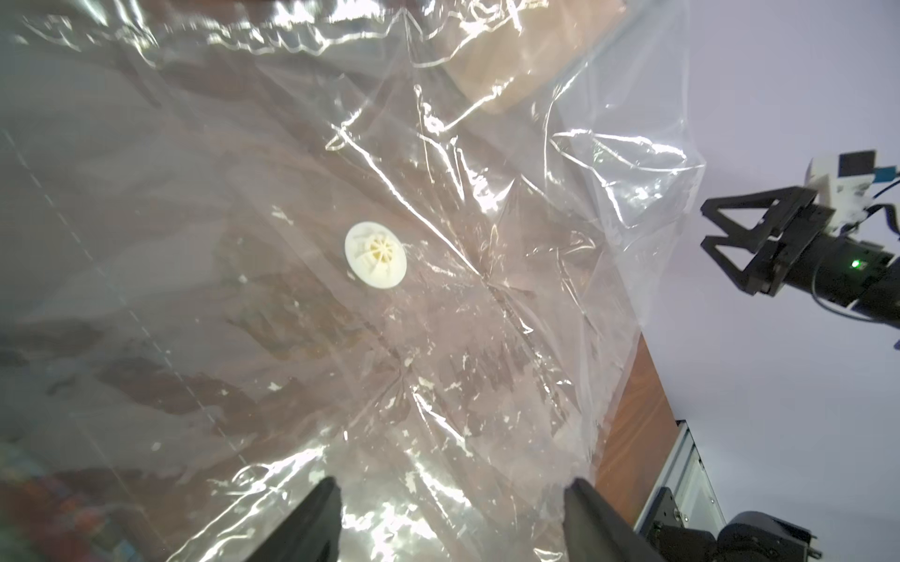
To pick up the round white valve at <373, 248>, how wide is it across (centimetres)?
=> I'd estimate 5.4 centimetres.
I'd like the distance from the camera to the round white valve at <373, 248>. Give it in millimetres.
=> The depth is 251 millimetres.
